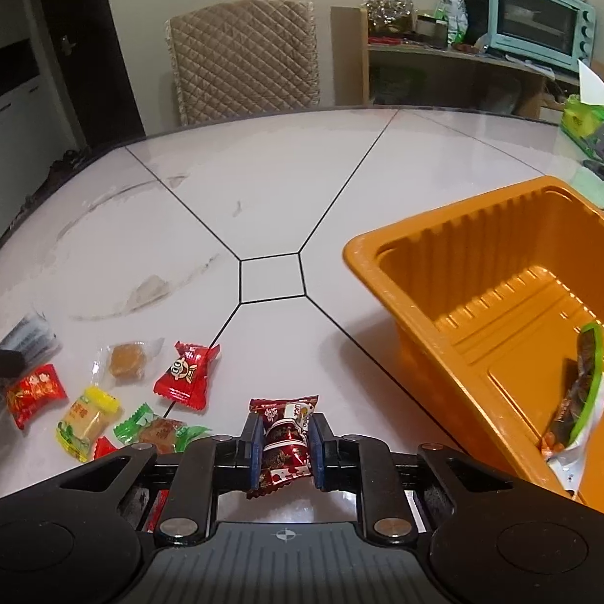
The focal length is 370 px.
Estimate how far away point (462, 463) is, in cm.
7.8
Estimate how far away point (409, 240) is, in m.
0.17
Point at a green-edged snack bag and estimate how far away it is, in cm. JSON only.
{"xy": [127, 432], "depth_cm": 17.2}
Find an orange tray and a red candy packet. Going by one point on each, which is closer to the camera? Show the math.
Orange tray: pixel (491, 284), depth ≈ 22.7 cm
Red candy packet: pixel (184, 383), depth ≈ 19.7 cm
Depths: 19.7 < 22.7
Closer: red candy packet
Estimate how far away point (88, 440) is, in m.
0.19
